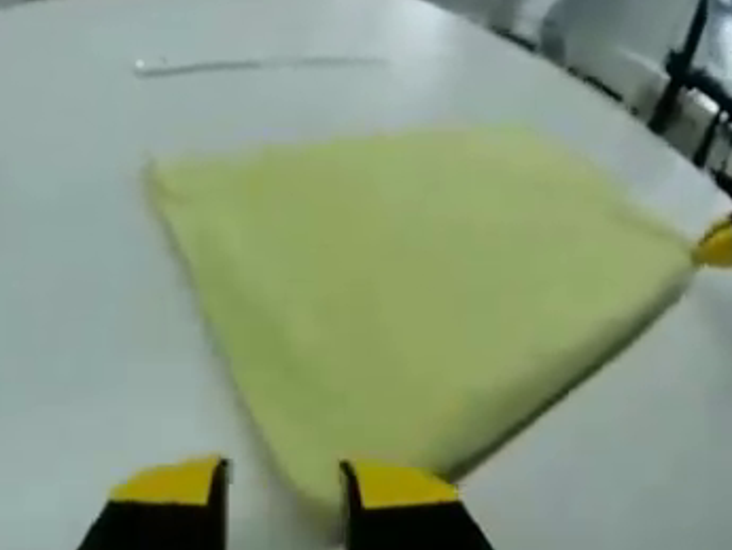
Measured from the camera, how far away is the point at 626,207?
0.372 metres

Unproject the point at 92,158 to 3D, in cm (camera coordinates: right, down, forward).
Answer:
(-17.9, -7.9, 25.3)

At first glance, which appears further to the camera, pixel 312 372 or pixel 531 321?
pixel 531 321

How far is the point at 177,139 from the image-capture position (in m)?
0.288

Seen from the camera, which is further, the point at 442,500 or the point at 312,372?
the point at 312,372

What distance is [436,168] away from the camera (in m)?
0.323

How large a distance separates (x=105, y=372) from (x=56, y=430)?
3.2 cm

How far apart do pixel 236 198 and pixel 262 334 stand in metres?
0.098

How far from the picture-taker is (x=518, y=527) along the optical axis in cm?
15.0

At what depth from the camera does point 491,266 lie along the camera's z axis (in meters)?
0.257

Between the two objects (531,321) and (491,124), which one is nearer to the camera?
(531,321)

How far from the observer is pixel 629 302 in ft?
0.874

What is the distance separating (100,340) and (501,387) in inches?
7.01

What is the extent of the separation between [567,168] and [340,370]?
0.322 metres

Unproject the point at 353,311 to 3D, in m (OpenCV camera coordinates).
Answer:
(-0.006, 0.017, 0.210)

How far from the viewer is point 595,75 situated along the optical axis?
395.7 cm

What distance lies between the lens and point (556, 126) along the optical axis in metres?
0.482
